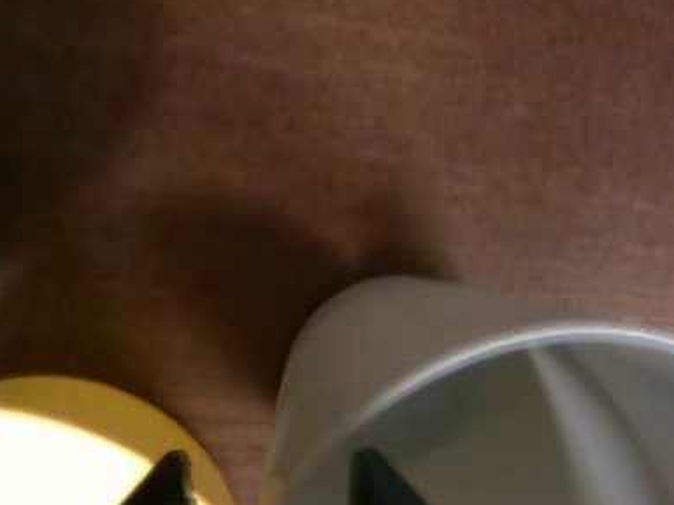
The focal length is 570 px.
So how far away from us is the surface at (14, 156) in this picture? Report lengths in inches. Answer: 5.3
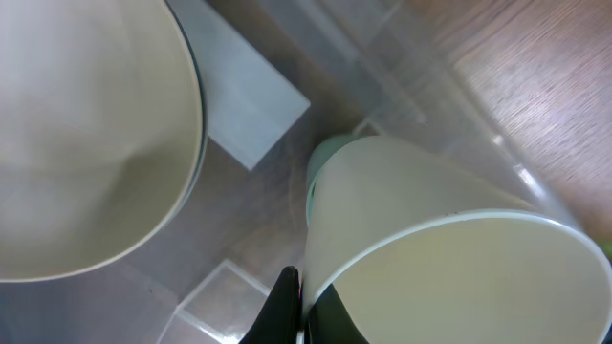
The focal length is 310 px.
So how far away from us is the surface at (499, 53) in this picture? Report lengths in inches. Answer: 9.7
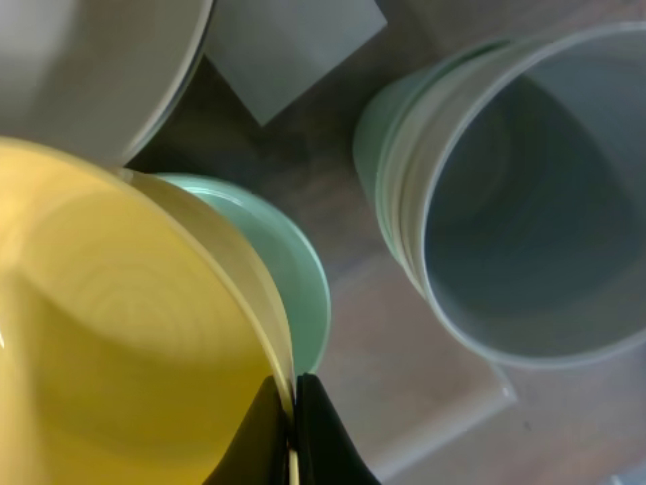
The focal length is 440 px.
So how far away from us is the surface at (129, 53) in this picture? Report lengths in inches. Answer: 5.9
